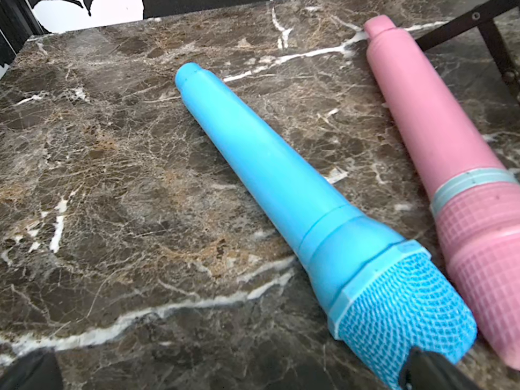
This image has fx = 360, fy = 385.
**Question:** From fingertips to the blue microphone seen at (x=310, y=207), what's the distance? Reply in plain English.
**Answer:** About 8.5 cm.

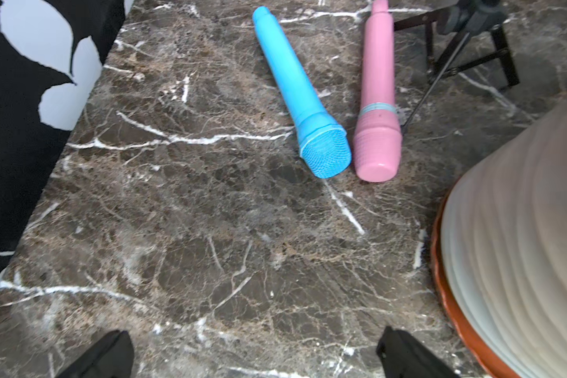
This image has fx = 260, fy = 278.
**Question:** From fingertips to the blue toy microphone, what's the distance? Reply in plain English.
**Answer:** About 25.2 cm.

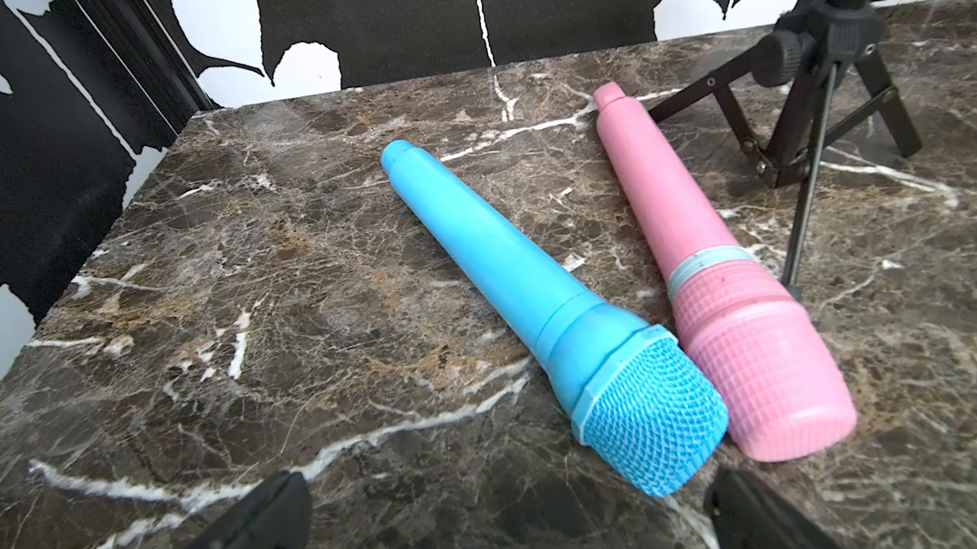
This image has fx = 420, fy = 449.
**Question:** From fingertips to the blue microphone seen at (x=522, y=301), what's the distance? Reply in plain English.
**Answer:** About 8.6 cm.

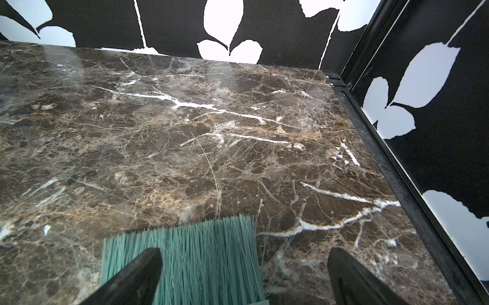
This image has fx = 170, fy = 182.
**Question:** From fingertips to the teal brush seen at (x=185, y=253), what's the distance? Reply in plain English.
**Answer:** About 7.9 cm.

